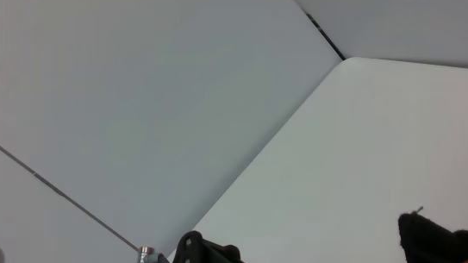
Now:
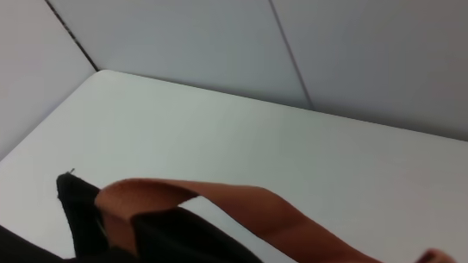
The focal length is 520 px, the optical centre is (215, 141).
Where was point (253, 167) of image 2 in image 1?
out of view
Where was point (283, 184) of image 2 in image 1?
out of view
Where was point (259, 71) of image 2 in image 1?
out of view
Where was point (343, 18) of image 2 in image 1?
out of view
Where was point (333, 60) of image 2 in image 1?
out of view
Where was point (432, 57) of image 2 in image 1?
out of view
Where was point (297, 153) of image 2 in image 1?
out of view
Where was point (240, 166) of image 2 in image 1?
out of view
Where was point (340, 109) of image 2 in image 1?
out of view
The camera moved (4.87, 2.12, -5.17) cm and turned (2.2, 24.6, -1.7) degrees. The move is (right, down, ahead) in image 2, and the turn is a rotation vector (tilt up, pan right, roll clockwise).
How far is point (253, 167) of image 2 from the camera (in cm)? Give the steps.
Same point in image 1: out of view, so can't triangulate
Depth ≈ 52.5 cm
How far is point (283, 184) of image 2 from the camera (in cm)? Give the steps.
Same point in image 1: out of view, so can't triangulate
Depth ≈ 49.1 cm
